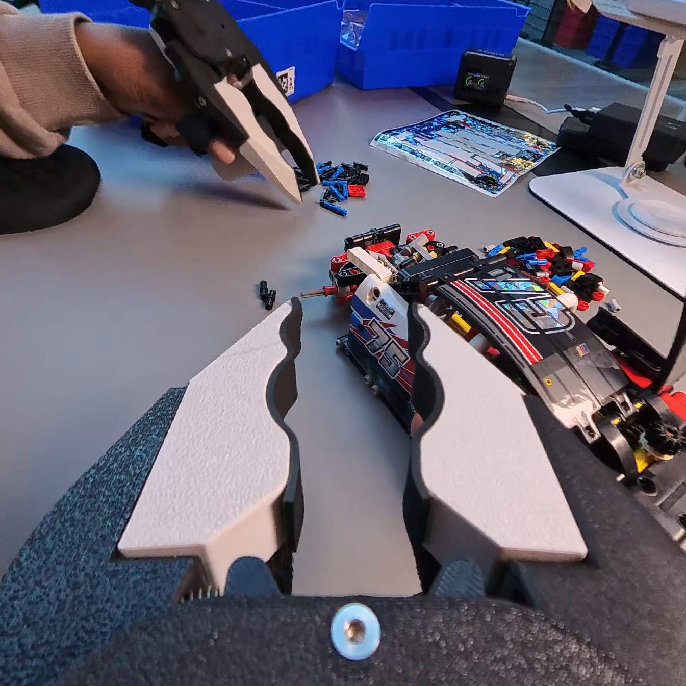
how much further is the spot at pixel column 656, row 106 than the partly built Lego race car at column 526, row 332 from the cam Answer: Roughly 197 mm farther from the camera.
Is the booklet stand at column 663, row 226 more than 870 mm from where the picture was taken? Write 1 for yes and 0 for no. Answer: 0
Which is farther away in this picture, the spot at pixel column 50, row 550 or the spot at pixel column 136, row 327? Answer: The farther one is the spot at pixel column 136, row 327.
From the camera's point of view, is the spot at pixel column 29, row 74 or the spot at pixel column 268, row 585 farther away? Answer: The spot at pixel column 29, row 74 is more distant.
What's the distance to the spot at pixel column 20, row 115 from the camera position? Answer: Approximately 311 mm.
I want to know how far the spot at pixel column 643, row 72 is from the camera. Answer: The depth is 3752 mm.
